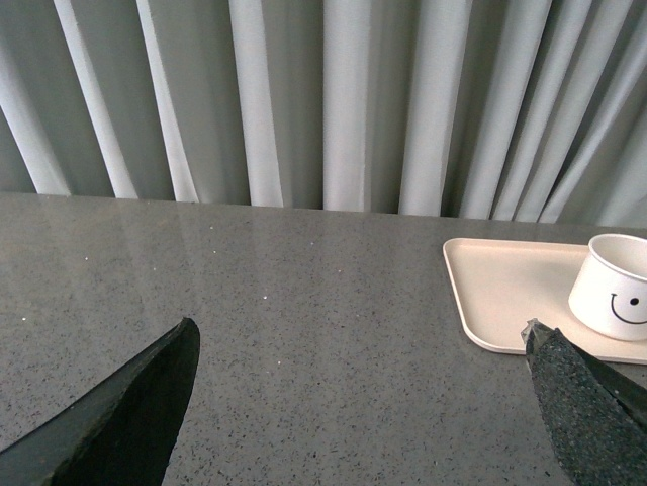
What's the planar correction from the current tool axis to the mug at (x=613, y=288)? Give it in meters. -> right: 0.278 m, down: 0.161 m
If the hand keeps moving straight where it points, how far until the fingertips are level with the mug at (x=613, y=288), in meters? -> ~0.244 m
